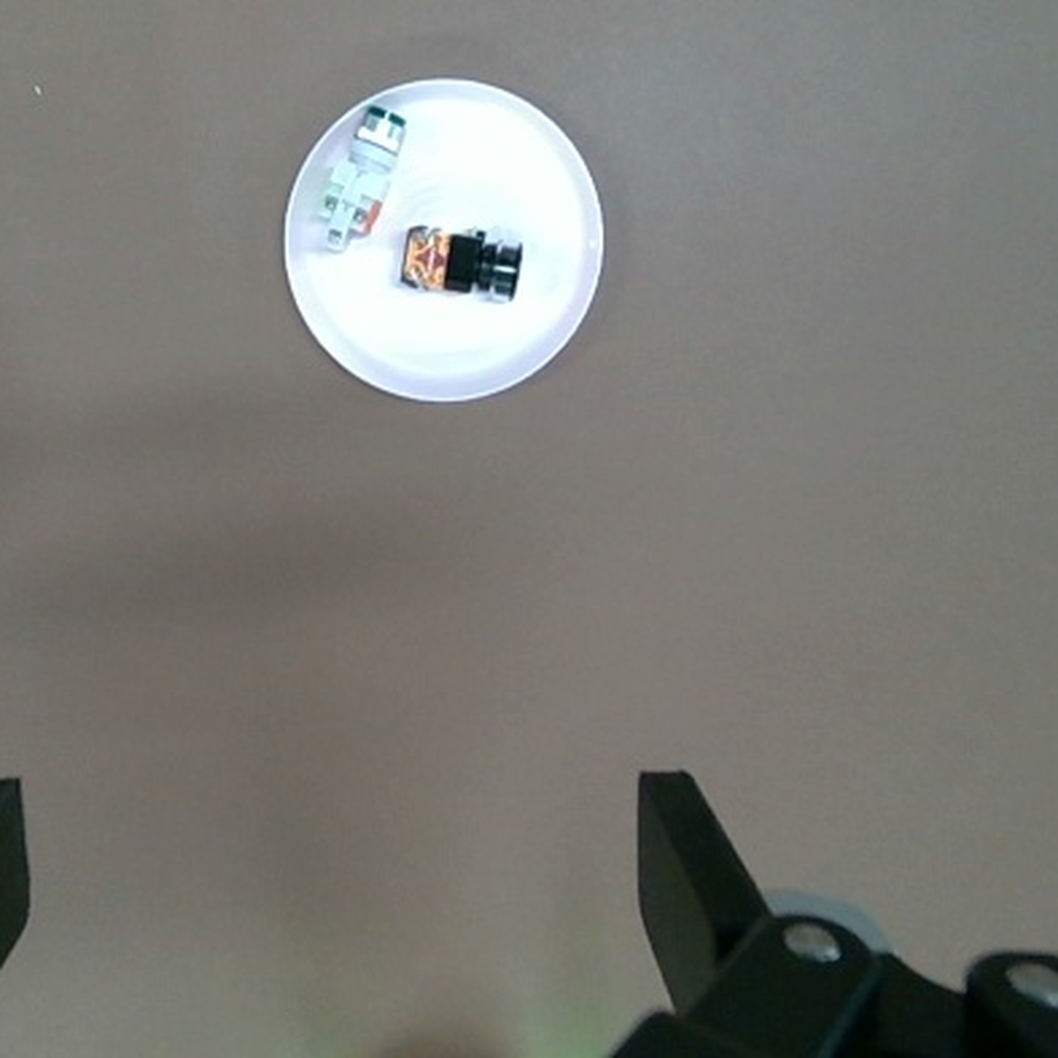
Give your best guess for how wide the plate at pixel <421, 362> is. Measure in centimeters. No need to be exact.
roughly 18 centimeters
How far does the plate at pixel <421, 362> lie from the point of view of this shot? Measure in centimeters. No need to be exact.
About 63 centimeters.
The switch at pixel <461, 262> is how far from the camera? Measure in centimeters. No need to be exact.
Estimated at 59 centimeters.
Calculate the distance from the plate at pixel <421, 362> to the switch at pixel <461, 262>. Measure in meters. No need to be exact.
Best guess: 0.07 meters.
